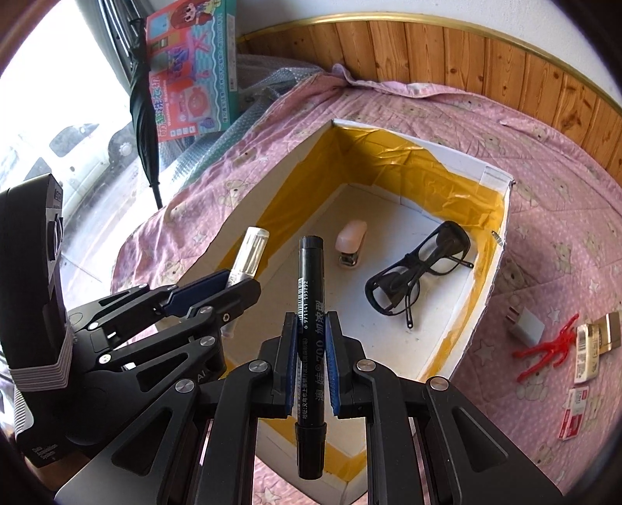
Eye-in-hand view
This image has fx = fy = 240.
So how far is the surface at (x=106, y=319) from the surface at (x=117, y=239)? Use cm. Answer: The segment joining the surface at (x=106, y=319) and the surface at (x=117, y=239) has a length of 54.7 cm.
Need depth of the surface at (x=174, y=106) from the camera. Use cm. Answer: The surface at (x=174, y=106) is at a depth of 51.8 cm.
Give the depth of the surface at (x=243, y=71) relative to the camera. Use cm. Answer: The surface at (x=243, y=71) has a depth from the camera of 50.1 cm.
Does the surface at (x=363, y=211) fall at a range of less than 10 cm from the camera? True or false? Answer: false
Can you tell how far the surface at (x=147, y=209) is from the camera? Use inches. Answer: The range from the camera to the surface at (x=147, y=209) is 19.6 in.
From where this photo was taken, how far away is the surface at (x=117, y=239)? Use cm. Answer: The camera sees the surface at (x=117, y=239) at a depth of 48.3 cm.
